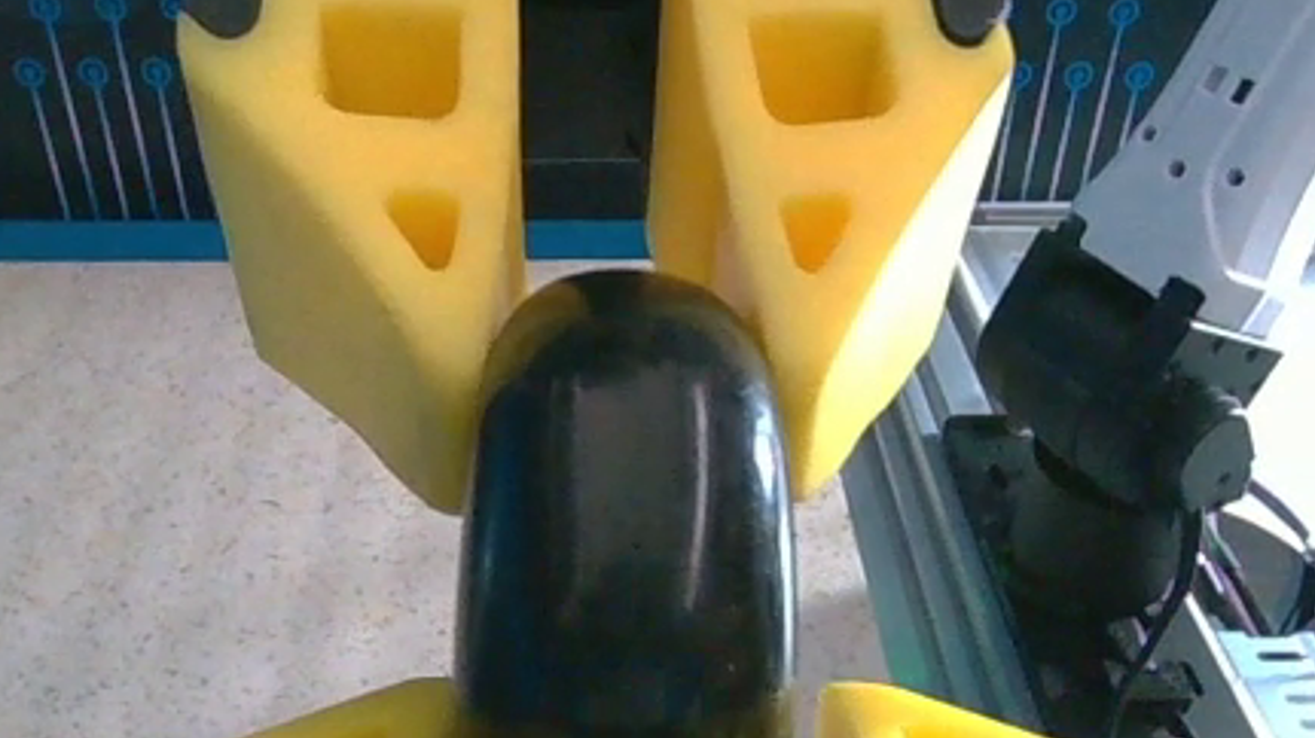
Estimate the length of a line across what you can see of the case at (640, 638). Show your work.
Actual span ~ 2.0 cm
Endpoints: (455, 636), (794, 641)
Span in the image = sqrt((794 - 455)**2 + (641 - 636)**2) = 339 px
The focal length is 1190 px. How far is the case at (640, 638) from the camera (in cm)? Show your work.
Depth = focal length * actual span / span in the image = 1190 * 2.0 / 339 = 7.0 cm
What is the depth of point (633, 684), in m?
0.066
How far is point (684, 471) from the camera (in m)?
0.070
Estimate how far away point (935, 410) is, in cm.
57.5
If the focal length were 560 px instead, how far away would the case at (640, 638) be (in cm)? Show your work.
Depth = focal length * actual span / span in the image = 560 * 2.0 / 339 = 3.3 cm
